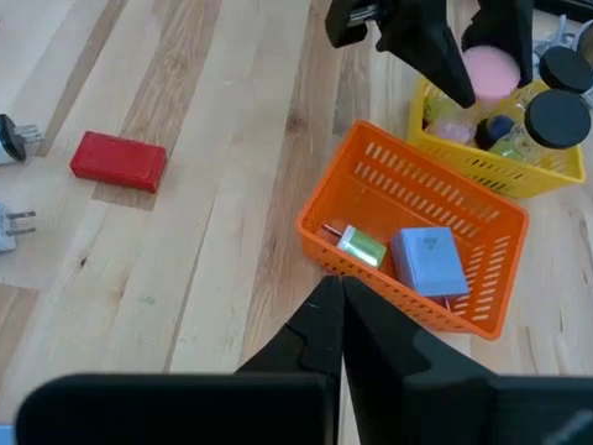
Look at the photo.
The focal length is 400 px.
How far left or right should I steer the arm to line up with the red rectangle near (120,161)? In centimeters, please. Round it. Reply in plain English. The off-center distance of the red rectangle near (120,161) from the gripper centerline is 15 cm left.
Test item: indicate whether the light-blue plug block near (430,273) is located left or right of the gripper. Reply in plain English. The light-blue plug block near (430,273) lies to the gripper's right.
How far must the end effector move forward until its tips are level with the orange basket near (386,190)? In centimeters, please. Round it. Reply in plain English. The forward offset of the orange basket near (386,190) from the gripper's fingertips along the approach axis is 24 cm.
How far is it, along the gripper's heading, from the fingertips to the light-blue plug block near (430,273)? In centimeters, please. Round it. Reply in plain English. Looking down the gripper's axis, the fingertips are behind the light-blue plug block near (430,273) by 17 cm.
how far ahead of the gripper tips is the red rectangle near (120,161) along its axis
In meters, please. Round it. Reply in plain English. To be level with the red rectangle near (120,161), the gripper must still advance 0.21 m.
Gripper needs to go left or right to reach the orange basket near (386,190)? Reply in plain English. The orange basket near (386,190) is positioned to the gripper's right.
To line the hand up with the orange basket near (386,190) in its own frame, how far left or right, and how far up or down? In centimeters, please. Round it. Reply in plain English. The in-plane displacement from the gripper axis to the orange basket near (386,190) amounts to 6 cm right and 4 cm down.
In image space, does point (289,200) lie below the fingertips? No.
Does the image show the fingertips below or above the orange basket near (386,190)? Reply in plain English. In the image, the fingertips are below the orange basket near (386,190).
